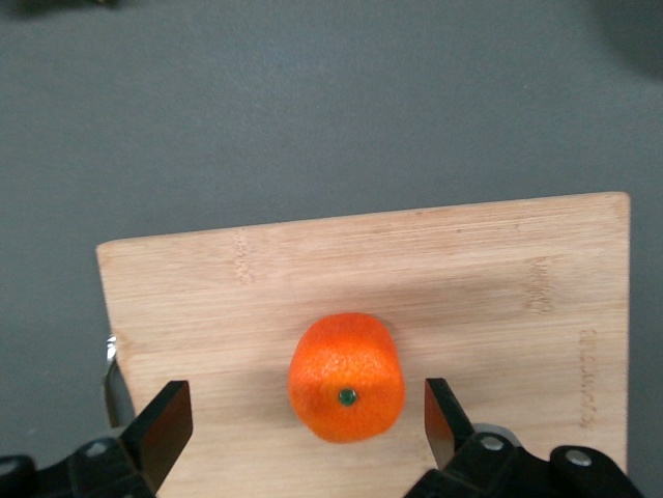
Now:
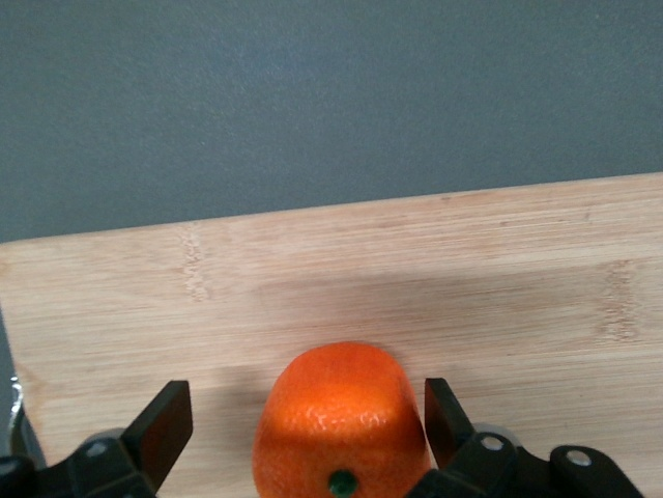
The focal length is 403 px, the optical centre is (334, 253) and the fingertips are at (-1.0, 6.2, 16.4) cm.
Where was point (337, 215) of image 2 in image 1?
[343, 224]
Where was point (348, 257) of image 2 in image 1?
[351, 253]
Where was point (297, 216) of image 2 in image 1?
[315, 224]
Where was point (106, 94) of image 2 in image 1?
[177, 136]
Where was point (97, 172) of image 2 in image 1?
[170, 191]
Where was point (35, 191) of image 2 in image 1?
[126, 204]
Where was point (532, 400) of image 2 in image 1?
[480, 356]
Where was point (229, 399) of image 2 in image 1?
[265, 354]
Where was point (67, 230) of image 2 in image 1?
[150, 233]
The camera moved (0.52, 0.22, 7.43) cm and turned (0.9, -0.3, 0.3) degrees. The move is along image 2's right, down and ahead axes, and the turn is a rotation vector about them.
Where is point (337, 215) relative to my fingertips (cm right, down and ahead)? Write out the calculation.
Same point in image 1: (343, 224)
Lens distortion: small
Without the rotation = (343, 224) rotated by (-0.9, 0.3, -0.3) degrees = (345, 230)
Disparity in y = 230 - 215 = 15 px
Pixels from centre = 230 - 253 = -23 px
Depth = (focal length · move down - pixels from centre · move ahead) / disparity = (403 · 0.22 - (-23) · 7.43) / 15 = (88.66 - (-170.89)) / 15 = 259.55 / 15 = 17.3 cm
Right of the camera = (x - centre x) · depth / focal length = (337 - 334) · 17.3 / 403 = 0.1 cm
Down from the camera = (y - centre y) · depth / focal length = (215 - 253) · 17.3 / 403 = -1.6 cm
From the fingertips = (right, down, depth) - fingertips = (0.1, -1.6, 17.3) - (-1.0, 6.2, 16.4) = (1.1, -7.8, 0.9) cm
Would closing now pinch that exact spot? no
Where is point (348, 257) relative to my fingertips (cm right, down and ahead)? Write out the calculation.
Same point in image 1: (351, 253)
Lens distortion: small
Without the rotation = (351, 253) rotated by (-0.9, 0.3, -0.3) degrees = (353, 259)
Disparity in x = 353 - 348 = 5 px, too small to triangulate
Depth ≈ 17.3 cm
Right of the camera = (x - centre x) · depth / focal length = (348 - 334) · 17.3 / 403 = 0.6 cm
Down from the camera = (y - centre y) · depth / focal length = (257 - 253) · 17.3 / 403 = 0.2 cm
From the fingertips = (right, down, depth) - fingertips = (0.6, 0.2, 17.3) - (-1.0, 6.2, 16.4) = (1.6, -6.0, 0.9) cm
Would closing now pinch that exact spot? no
